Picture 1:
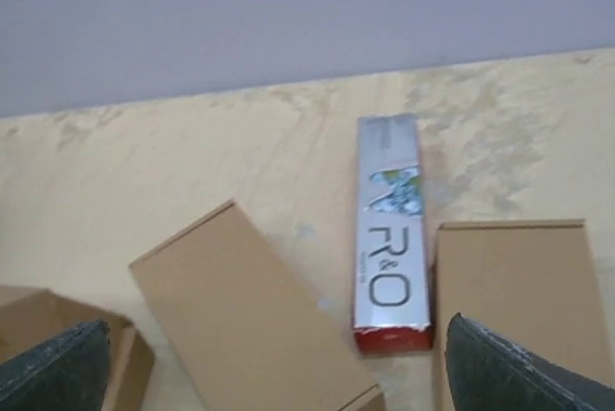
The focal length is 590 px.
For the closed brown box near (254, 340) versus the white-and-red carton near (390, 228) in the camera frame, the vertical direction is down.
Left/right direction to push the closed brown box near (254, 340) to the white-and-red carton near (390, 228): right.
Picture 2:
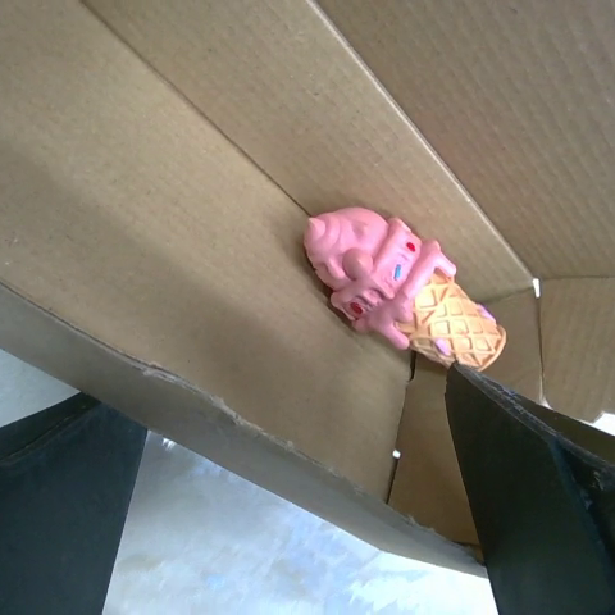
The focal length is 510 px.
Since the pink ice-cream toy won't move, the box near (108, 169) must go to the right in the image to meet it.
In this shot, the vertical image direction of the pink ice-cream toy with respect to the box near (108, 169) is down.
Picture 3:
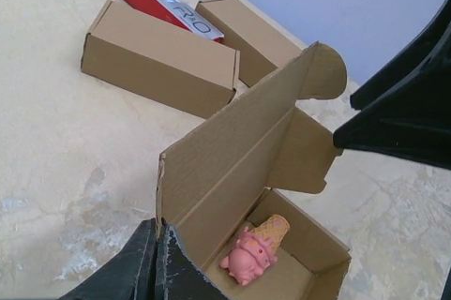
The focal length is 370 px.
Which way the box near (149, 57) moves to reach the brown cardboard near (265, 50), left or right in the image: right.
